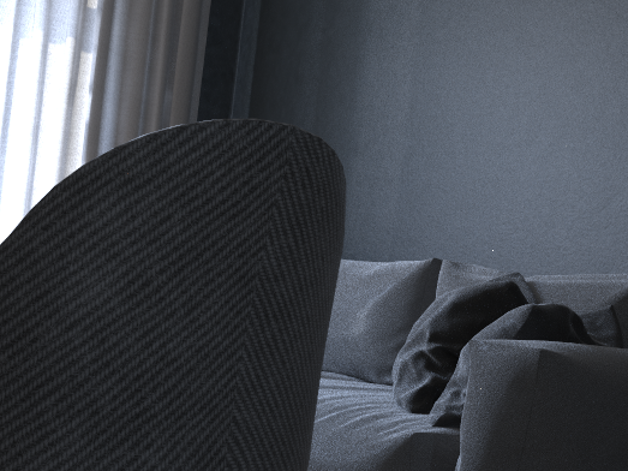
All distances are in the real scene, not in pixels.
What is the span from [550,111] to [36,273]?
223 cm

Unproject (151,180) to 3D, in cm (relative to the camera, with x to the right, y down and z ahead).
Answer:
(-17, -6, 115)

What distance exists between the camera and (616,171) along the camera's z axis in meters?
2.83

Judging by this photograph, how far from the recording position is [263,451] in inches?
50.1

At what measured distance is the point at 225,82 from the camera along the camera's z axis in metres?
5.16

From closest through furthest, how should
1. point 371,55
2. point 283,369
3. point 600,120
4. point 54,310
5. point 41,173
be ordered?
point 54,310
point 283,369
point 600,120
point 371,55
point 41,173

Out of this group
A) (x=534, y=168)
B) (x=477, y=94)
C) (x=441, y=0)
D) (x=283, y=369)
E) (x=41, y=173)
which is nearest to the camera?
(x=283, y=369)

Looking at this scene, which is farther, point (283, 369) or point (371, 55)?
point (371, 55)

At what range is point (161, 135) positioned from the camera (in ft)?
3.77

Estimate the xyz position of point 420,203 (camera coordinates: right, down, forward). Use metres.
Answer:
(0.37, -0.11, 3.64)

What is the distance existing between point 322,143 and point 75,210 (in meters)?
0.29

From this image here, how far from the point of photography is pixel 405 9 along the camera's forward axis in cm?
391

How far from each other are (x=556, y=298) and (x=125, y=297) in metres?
1.49

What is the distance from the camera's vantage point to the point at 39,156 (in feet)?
14.9

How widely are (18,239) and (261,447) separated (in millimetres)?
371

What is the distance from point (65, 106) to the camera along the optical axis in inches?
182

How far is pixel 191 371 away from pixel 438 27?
8.89 ft

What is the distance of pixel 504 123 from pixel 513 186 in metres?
0.22

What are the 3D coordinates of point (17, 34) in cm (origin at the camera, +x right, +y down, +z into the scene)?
(-120, -81, 449)

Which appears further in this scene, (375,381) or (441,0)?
(441,0)

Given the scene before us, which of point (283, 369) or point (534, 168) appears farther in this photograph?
point (534, 168)

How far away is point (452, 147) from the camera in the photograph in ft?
11.6

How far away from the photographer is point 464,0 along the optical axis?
3.58 m
